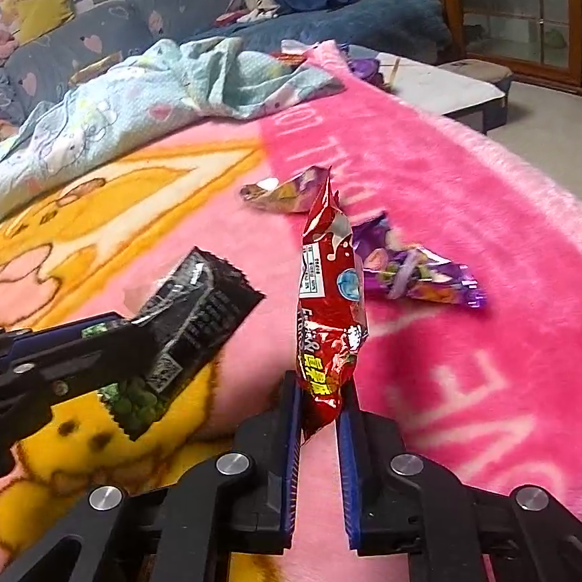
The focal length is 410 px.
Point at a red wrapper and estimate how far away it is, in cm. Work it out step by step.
Location: (331, 306)
Endpoints: (297, 306), (363, 306)
Apparent span = 363 - 297 = 66 px
Actual span: about 2.2 cm
Distance = focal length * actual span / apparent span = 410 * 2.2 / 66 = 13.7 cm
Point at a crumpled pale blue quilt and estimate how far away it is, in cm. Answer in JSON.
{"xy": [108, 126], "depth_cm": 47.4}
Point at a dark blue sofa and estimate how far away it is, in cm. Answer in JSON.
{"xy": [188, 5], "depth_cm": 227.2}
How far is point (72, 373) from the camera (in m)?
0.112
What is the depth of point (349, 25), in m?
1.491
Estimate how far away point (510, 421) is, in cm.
15.3
